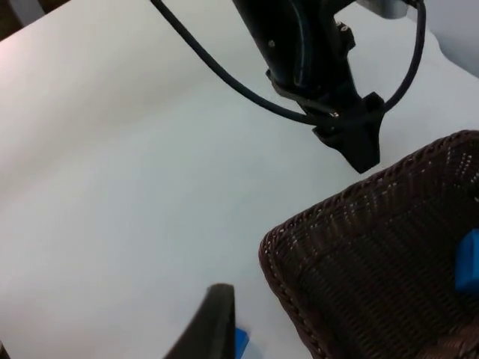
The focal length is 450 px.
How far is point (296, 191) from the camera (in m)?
0.569
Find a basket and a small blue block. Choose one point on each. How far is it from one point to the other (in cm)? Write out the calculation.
Basket: at (358, 268), depth ≈ 49.8 cm
Small blue block: at (468, 248), depth ≈ 45.7 cm
Offset in the image plane ≈ 10.1 cm
Depth offset = 49.8 - 45.7 = 4.1 cm
Total distance = √(offset in the image plane² + depth offset²) = √(10.1² + 4.1²) = 10.9 cm
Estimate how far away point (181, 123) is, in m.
0.640
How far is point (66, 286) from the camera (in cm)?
53.1
